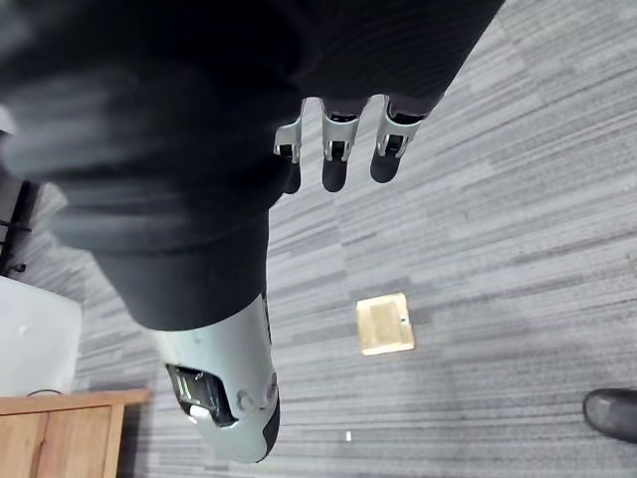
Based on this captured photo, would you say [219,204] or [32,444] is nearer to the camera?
[219,204]

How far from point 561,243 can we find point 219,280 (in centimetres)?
67.5

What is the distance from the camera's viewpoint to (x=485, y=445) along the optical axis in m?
0.512

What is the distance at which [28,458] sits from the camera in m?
0.721

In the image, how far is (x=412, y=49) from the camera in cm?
6.0

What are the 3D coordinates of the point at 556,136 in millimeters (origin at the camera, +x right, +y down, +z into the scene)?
(493, -229, 600)

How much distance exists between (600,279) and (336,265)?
487mm

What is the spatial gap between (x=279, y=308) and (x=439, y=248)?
42.5cm

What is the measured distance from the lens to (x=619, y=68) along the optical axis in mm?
565

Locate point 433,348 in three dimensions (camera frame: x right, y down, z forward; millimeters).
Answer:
(239, 190, 587)

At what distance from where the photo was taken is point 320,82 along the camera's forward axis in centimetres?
6.7

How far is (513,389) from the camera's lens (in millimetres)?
515

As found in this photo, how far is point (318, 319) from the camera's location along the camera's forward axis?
2.396 feet

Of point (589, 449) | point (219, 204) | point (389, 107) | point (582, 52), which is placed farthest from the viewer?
point (582, 52)

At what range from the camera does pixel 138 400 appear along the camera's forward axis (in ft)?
3.135

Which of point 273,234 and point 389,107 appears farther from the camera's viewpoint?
point 273,234

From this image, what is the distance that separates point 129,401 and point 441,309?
3.200 ft

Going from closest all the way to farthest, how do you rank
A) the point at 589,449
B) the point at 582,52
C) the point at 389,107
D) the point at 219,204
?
the point at 219,204, the point at 389,107, the point at 589,449, the point at 582,52

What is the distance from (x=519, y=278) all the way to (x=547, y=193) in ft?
0.575

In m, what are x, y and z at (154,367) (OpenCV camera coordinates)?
(-0.507, 0.380, 0.972)

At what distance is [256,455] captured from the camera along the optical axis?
0.087 metres

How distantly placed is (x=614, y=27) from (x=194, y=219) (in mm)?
951
